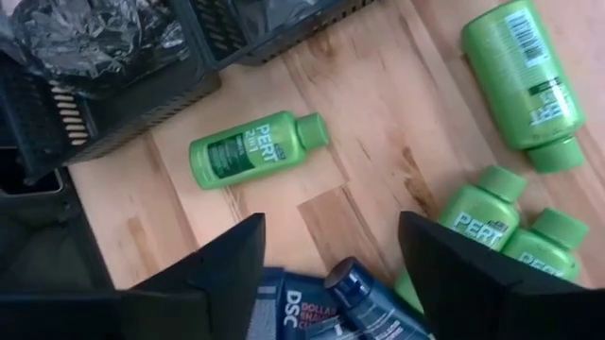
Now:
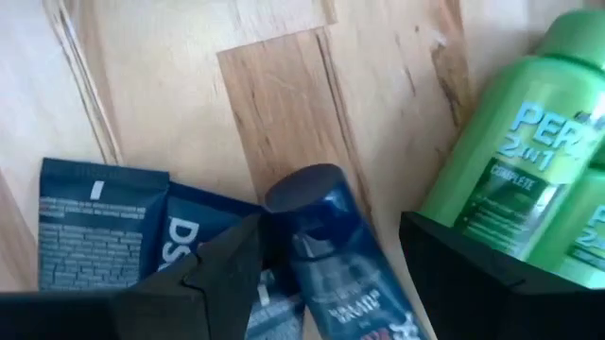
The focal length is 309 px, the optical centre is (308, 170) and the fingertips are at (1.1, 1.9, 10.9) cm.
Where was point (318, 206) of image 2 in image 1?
[345, 280]
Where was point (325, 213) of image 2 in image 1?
[349, 283]
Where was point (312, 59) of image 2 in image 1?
[342, 199]
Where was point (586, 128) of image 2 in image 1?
[494, 230]
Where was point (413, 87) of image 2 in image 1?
[399, 203]
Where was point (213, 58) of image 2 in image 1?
[295, 208]
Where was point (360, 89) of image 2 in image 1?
[370, 209]
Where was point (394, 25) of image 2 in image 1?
[380, 174]
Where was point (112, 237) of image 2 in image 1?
[262, 303]
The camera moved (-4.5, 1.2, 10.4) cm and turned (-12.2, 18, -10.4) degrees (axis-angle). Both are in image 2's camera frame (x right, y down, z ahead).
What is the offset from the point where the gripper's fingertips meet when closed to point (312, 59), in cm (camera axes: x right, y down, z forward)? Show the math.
In image 1: (342, 199)
Lens distortion: small
With the camera's turn undone = (342, 199) rotated by (12.2, -18, 10.4) degrees = (244, 129)
Shift in y = 129 − 59 = 70 px
Pixels from centre = 129 − 170 = -41 px
Depth = (focal length × move down − pixels from centre × move ahead) ÷ shift = (309 × 1.2 − (-41) × 10.4) ÷ 70 = (370.8 − (-426.4)) ÷ 70 = 797.2 ÷ 70 = 11.4 cm
Right of the camera = (x − centre x) × depth ÷ focal length = (312 − 308) × 11.4 ÷ 309 = 0.1 cm
Down from the camera = (y − centre y) × depth ÷ focal length = (59 − 170) × 11.4 ÷ 309 = -4.1 cm
From the fingertips = (right, down, depth) − fingertips = (0.1, -4.1, 11.4) − (1.1, 1.9, 10.9) = (-1.0, -6.0, 0.5) cm
Between the fingers? no
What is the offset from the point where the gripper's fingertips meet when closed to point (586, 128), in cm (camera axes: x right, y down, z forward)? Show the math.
In image 1: (494, 230)
Lens distortion: small
With the camera's turn undone = (494, 230) rotated by (12.2, -18, 10.4) degrees = (371, 180)
Shift in x = 371 − 586 = -215 px
Pixels from centre = 371 − 308 = 63 px
Depth = (focal length × move right − pixels from centre × move ahead) ÷ shift = (309 × (-4.5) − 63 × 10.4) ÷ (-215) = (-1390.5 − 655.2) ÷ (-215) = -2045.7 ÷ (-215) = 9.5 cm
Right of the camera = (x − centre x) × depth ÷ focal length = (586 − 308) × 9.5 ÷ 309 = 8.5 cm
Down from the camera = (y − centre y) × depth ÷ focal length = (128 − 170) × 9.5 ÷ 309 = -1.3 cm
From the fingertips = (right, down, depth) − fingertips = (8.5, -1.3, 9.5) − (1.1, 1.9, 10.9) = (7.4, -3.2, -1.4) cm
Between the fingers? no
